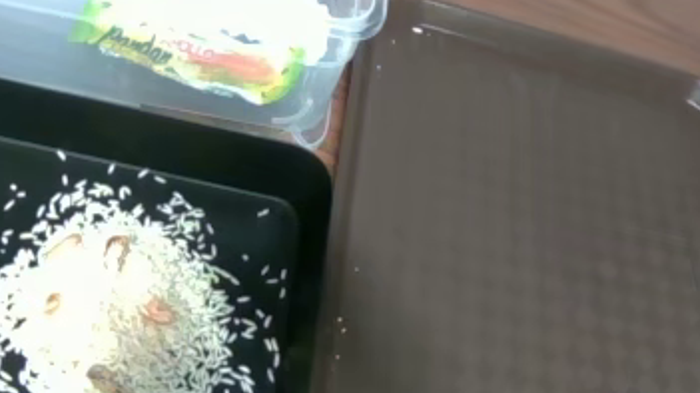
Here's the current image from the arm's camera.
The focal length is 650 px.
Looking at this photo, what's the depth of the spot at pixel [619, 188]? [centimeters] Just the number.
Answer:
44
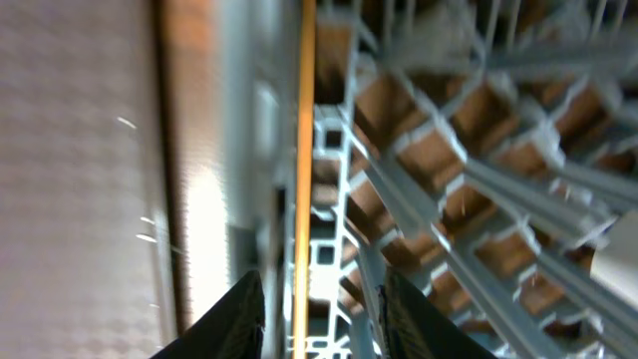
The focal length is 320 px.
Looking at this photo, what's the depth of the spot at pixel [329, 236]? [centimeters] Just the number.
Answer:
18
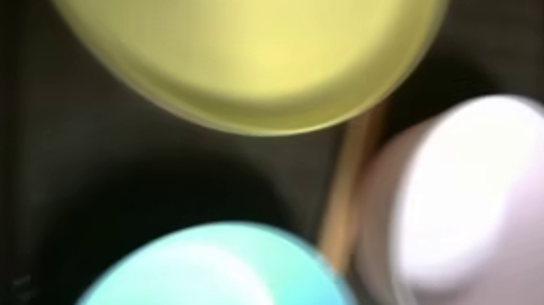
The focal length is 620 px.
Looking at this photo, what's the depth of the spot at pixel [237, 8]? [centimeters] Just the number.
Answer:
26
